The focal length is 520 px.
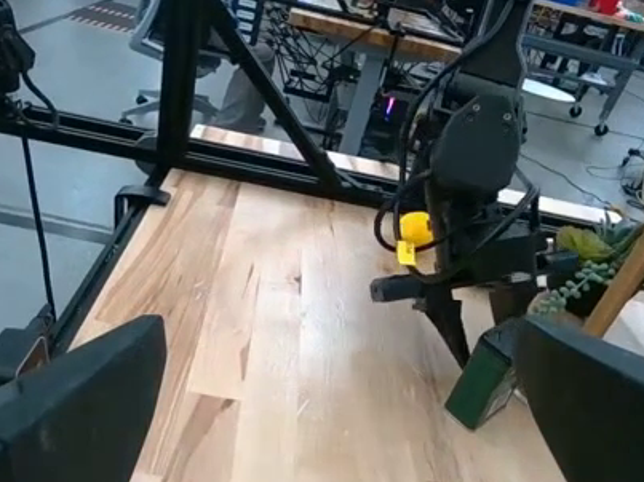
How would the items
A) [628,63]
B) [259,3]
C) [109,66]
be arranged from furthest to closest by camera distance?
[628,63]
[109,66]
[259,3]

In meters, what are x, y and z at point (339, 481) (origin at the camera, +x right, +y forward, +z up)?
(0.012, 0.353, -0.166)

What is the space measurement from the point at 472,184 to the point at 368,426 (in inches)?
8.08

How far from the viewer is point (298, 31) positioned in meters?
2.074

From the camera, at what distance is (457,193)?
43.4cm

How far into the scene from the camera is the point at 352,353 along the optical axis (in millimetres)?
469

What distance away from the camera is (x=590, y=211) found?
90.7cm

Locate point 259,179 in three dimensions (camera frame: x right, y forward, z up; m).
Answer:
(-0.087, 0.716, 0.085)

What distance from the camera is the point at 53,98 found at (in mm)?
2657

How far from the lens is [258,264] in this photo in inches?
21.80

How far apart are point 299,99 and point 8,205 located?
2058 mm

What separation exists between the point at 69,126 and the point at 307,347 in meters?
0.485

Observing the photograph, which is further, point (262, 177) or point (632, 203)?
point (632, 203)

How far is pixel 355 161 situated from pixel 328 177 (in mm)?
145

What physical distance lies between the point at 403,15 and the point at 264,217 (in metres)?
2.025

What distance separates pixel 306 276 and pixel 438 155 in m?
0.209

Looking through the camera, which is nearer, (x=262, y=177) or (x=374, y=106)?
(x=262, y=177)

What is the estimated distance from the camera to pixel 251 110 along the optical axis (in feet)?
8.911

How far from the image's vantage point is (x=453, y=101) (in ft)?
1.498

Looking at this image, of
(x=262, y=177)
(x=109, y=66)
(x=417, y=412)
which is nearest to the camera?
(x=417, y=412)

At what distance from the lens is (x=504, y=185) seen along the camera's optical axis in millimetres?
401

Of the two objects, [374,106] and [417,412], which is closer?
[417,412]

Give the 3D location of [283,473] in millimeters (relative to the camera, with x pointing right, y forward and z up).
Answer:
(-26, 348, -159)
